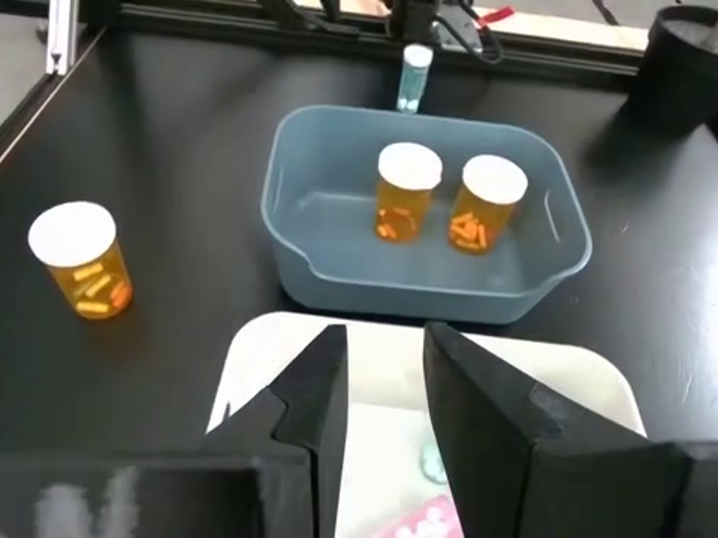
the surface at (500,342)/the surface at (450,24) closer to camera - the surface at (500,342)
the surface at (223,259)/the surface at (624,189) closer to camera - the surface at (223,259)
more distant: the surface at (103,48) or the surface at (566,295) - the surface at (103,48)
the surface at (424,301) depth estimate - 305 mm
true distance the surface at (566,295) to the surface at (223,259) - 258 mm
